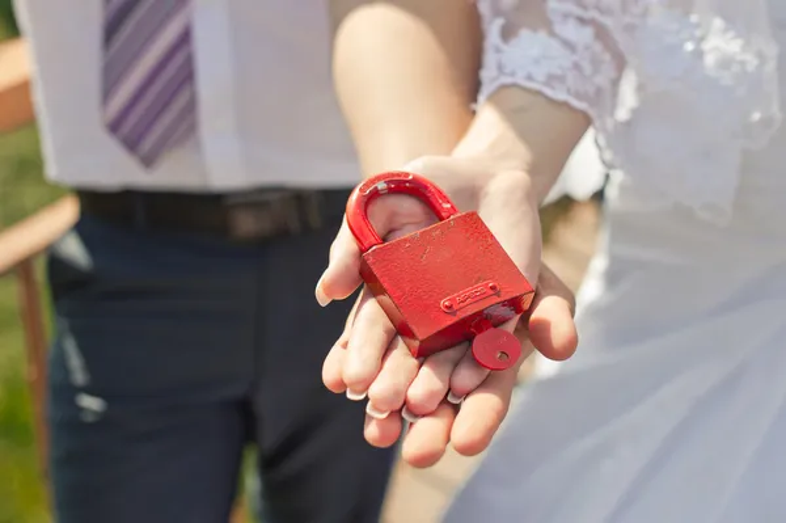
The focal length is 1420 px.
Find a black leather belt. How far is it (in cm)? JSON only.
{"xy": [222, 210], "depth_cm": 162.9}
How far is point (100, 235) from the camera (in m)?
1.66
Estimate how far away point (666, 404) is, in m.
1.34
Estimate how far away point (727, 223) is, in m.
1.35
